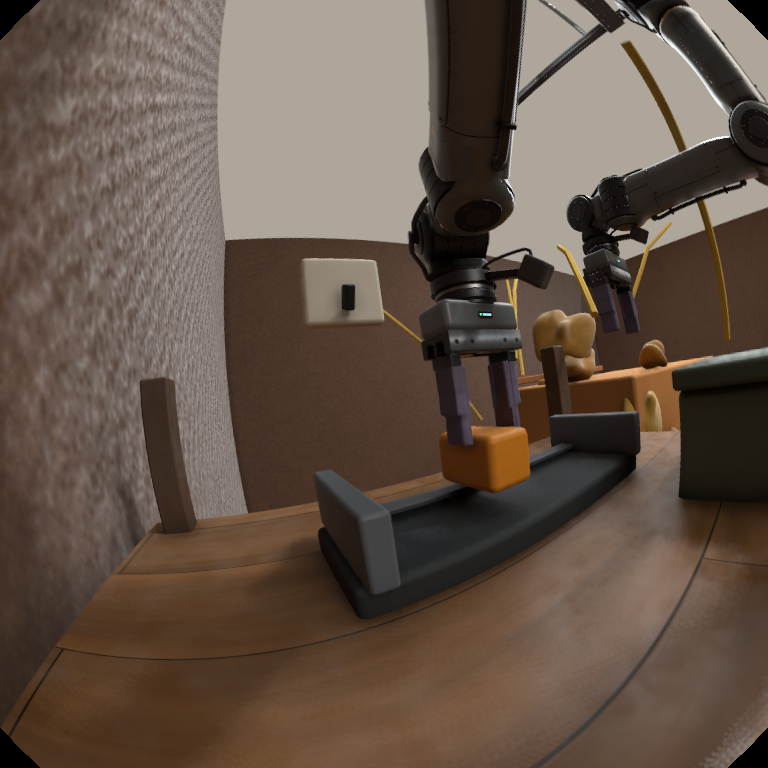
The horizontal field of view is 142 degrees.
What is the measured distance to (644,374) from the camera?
0.65 meters

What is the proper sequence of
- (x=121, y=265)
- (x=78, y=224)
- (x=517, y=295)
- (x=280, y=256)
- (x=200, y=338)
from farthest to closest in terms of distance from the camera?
(x=517, y=295), (x=280, y=256), (x=200, y=338), (x=121, y=265), (x=78, y=224)

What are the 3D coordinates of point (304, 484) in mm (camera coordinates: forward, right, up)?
(2393, -650, -822)

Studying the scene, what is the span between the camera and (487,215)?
0.22m

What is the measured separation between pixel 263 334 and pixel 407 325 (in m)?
1.32

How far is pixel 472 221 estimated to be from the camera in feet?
0.75

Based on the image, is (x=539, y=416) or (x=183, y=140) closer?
(x=183, y=140)

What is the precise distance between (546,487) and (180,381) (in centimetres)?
97.0

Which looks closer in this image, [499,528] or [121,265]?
[499,528]

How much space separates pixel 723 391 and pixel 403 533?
1.120 ft

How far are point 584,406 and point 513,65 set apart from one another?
0.93 m

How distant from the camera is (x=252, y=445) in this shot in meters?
2.27

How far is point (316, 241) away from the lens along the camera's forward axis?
103.67 inches

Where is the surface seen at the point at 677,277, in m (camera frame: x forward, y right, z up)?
(2.745, 4.067, 1.476)

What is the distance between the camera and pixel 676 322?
289.7cm

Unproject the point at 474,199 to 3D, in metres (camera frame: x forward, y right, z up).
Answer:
(0.204, 0.070, 0.142)

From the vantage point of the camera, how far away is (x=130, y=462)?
0.39 metres

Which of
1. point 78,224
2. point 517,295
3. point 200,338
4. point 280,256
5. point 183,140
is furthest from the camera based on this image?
point 517,295

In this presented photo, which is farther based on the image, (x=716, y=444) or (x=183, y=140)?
(x=183, y=140)

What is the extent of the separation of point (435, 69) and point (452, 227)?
136mm

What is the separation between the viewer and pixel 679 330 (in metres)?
2.87

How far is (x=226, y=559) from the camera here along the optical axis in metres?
0.27

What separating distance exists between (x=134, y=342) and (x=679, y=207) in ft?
3.15
